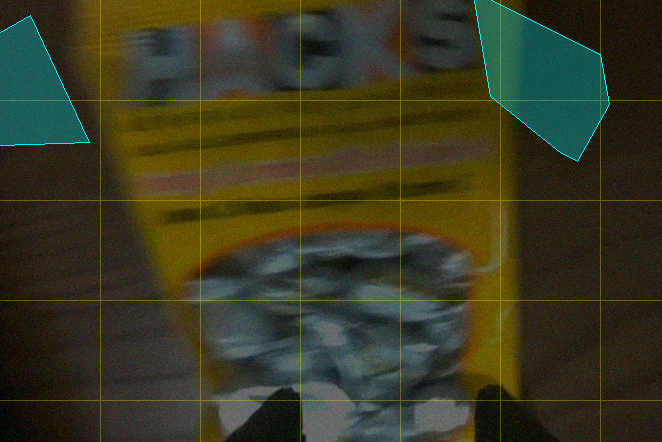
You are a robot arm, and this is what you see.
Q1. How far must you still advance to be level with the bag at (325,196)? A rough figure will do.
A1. 5 centimetres.

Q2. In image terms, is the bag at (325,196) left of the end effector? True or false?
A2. True.

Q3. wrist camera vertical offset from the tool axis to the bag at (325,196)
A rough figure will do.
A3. 3 centimetres up.

